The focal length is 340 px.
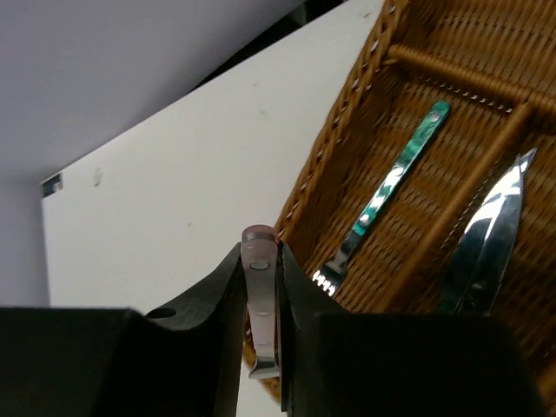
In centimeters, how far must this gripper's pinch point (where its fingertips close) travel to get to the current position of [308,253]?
16.6

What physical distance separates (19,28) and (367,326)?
0.396 meters

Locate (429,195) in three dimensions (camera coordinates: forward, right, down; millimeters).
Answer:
(255, 114, -13)

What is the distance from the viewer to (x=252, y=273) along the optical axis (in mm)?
130

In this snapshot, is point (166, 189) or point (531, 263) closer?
point (531, 263)

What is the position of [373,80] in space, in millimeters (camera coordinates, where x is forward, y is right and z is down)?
(234, 66, -92)

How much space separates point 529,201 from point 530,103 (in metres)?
0.072

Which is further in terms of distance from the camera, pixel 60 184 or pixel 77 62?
pixel 60 184

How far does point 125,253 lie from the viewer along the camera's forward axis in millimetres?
533

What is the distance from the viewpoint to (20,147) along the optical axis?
55.5 centimetres

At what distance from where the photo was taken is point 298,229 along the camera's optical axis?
0.278m

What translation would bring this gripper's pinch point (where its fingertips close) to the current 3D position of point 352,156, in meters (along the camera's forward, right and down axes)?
(0.121, 0.065, -0.062)

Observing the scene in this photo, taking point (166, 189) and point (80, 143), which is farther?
point (80, 143)

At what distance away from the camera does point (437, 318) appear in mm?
34

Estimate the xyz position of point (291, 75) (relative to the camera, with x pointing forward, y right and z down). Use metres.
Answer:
(0.335, 0.013, -0.137)

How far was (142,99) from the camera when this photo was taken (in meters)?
0.454

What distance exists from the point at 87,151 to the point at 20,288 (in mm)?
374

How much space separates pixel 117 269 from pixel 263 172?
0.338 metres

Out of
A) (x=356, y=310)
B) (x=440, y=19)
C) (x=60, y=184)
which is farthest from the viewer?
(x=60, y=184)

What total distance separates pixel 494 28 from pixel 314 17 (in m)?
0.157

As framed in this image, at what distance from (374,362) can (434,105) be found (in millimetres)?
257

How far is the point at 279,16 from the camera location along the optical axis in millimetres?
340

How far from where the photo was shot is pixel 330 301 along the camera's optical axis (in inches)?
3.29

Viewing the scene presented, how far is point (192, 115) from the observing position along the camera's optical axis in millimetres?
428

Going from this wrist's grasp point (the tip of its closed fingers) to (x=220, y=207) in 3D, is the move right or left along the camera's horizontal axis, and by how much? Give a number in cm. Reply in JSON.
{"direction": "left", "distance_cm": 6.2}

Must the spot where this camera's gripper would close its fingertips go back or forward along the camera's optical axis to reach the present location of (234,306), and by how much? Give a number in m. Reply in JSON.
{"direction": "back", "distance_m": 0.056}

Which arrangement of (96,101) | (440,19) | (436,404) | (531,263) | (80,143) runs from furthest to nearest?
(80,143) → (96,101) → (440,19) → (531,263) → (436,404)
